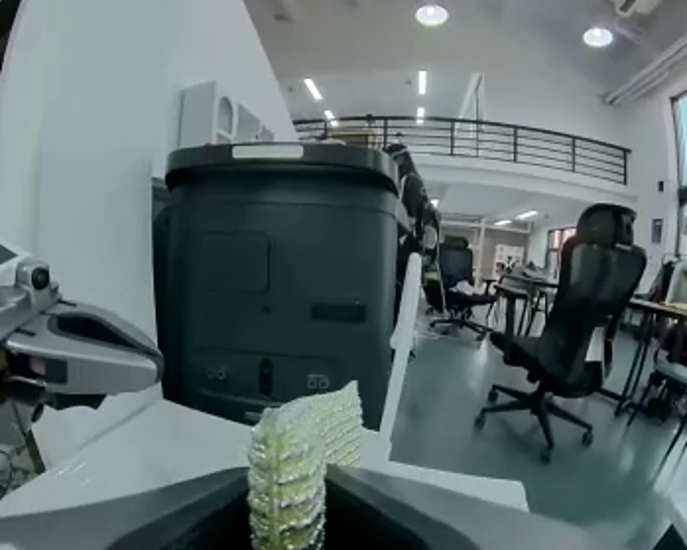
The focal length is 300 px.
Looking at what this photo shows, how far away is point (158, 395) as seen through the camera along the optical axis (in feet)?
1.738

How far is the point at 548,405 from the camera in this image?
1.385 m

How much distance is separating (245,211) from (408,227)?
38.5 centimetres

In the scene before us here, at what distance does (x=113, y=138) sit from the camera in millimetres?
416

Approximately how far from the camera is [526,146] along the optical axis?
16.417ft

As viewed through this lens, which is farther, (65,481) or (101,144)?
(101,144)

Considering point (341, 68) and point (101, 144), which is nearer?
point (101, 144)

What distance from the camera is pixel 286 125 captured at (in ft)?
9.918

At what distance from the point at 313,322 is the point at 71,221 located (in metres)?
0.474

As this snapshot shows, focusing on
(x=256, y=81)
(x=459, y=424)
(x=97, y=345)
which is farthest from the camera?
(x=256, y=81)

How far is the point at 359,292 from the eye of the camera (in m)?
0.596

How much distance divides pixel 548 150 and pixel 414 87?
268.0 centimetres

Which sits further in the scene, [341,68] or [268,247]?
[341,68]

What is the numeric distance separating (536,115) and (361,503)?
6.704 meters

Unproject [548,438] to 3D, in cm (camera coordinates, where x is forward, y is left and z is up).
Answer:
(118.2, -101.4, -73.9)

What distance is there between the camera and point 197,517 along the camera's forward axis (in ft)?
0.177

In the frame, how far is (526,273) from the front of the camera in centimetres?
351.4

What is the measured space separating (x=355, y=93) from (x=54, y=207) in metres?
6.188

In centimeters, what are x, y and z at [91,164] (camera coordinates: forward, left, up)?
(38.1, 40.6, 20.0)

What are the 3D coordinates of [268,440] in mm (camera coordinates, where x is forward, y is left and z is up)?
(74, 21, -47)

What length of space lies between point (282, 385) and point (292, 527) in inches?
22.24

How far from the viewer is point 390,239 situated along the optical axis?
24.77 inches

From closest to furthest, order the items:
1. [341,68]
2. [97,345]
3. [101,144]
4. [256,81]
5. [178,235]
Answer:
[97,345], [101,144], [178,235], [256,81], [341,68]
